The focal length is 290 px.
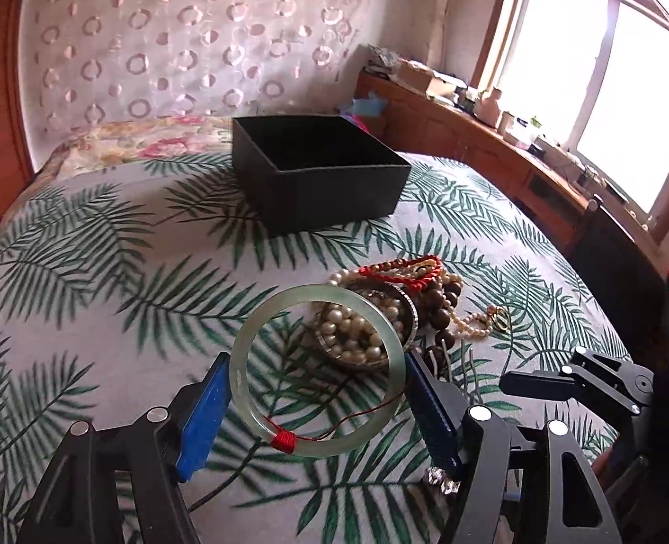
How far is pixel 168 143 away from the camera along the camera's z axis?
906mm

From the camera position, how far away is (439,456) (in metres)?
0.072

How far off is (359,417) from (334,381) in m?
0.025

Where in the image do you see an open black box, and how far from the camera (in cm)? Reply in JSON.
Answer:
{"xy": [320, 172], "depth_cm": 19.6}

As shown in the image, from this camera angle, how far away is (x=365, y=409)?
14.5 centimetres

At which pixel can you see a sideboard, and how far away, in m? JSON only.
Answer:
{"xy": [486, 149], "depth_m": 1.224}

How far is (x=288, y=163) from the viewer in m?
0.296

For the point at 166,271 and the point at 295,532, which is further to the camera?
the point at 166,271

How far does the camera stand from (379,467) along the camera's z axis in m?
0.123

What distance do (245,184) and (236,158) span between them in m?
0.037

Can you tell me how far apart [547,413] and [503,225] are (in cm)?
25.6

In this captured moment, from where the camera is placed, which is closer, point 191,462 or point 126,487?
point 191,462

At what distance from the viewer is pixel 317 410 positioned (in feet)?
0.458

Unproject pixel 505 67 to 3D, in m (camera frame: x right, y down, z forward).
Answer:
(1.184, -1.396, 1.362)

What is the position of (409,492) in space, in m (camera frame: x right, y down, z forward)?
(0.040, 0.112, 0.115)

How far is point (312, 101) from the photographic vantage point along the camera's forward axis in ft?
6.234

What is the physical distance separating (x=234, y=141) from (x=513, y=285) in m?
0.311

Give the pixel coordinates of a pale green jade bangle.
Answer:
(240, 362)

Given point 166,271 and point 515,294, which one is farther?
point 515,294

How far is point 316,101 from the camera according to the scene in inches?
75.29
